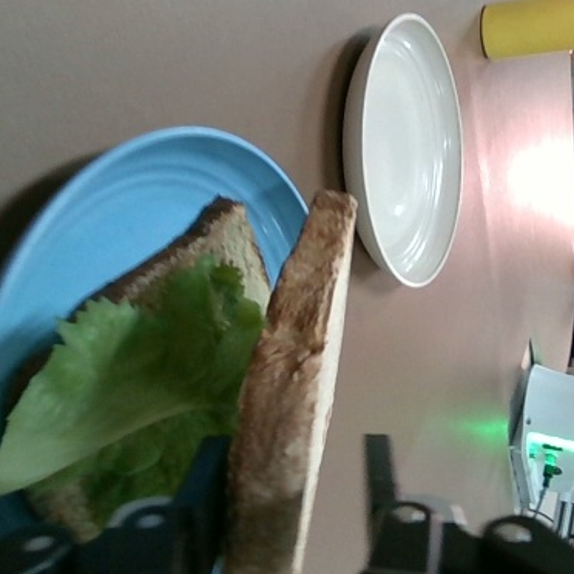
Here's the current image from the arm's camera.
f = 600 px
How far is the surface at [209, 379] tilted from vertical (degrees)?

65°

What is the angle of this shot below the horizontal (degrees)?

33°

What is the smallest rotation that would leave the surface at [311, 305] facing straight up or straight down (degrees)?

69°

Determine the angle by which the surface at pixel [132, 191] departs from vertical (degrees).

73°

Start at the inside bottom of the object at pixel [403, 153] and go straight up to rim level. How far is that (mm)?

20 mm

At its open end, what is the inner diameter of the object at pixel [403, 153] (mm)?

196 mm

